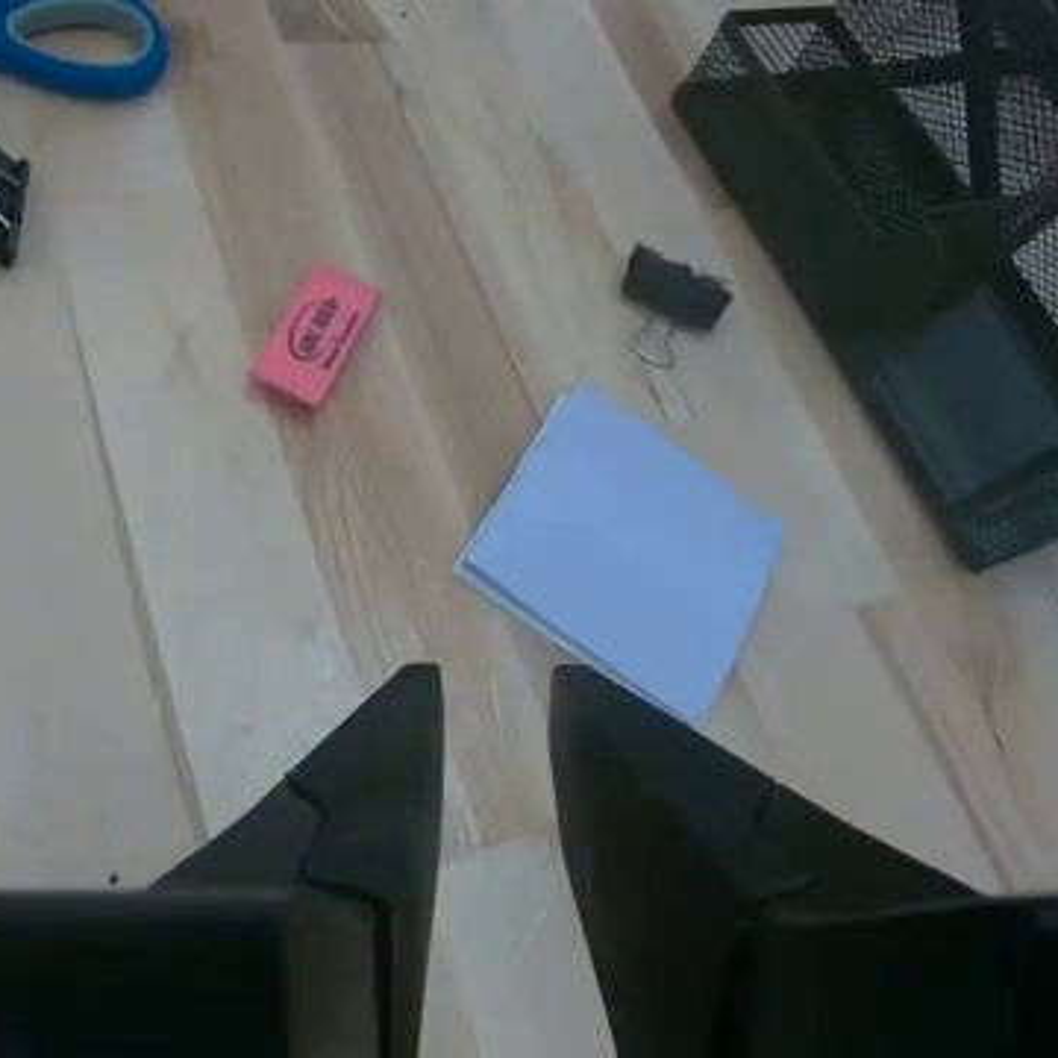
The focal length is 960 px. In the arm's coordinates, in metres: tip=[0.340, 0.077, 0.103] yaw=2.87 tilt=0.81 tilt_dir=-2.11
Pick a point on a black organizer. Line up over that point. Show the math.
Black organizer: at (918, 127)
Spot straight below the gripper: (309, 822)
Error right in the image ≈ 0.199 m
Error up in the image ≈ 0.236 m
Image right, in the arm's axes = (cos(yaw), sin(yaw)) = (cos(2.87), sin(2.87)) = (-0.963, 0.268)
Image up, in the arm's axes = (-sin(yaw), cos(yaw)) = (-0.268, -0.963)
Move = error right · image right + error up · image up = 0.199 · (-0.963, 0.268) + 0.236 · (-0.268, -0.963) = (-0.255, -0.174) m
Goal = tip + move = (0.340, 0.077) + (-0.255, -0.174) = (0.085, -0.097) m
Distance to move = √((-0.255)² + (-0.174)²) = 0.309 m
Lined up before moving (within 0.02 m)? 0.309 ≥ 0.02, so no
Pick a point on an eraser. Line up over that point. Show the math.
Eraser: at (304, 357)
Spot straight below the gripper: (309, 822)
Error right in the image ≈ -0.008 m
Error up in the image ≈ 0.121 m
Image right, in the arm's axes = (cos(yaw), sin(yaw)) = (cos(2.87), sin(2.87)) = (-0.963, 0.268)
Image up, in the arm's axes = (-sin(yaw), cos(yaw)) = (-0.268, -0.963)
Move = error right · image right + error up · image up = -0.008 · (-0.963, 0.268) + 0.121 · (-0.268, -0.963) = (-0.025, -0.119) m
Goal = tip + move = (0.340, 0.077) + (-0.025, -0.119) = (0.315, -0.042) m
Distance to move = √((-0.025)² + (-0.119)²) = 0.122 m
Lined up before moving (within 0.02 m)? 0.122 ≥ 0.02, so no
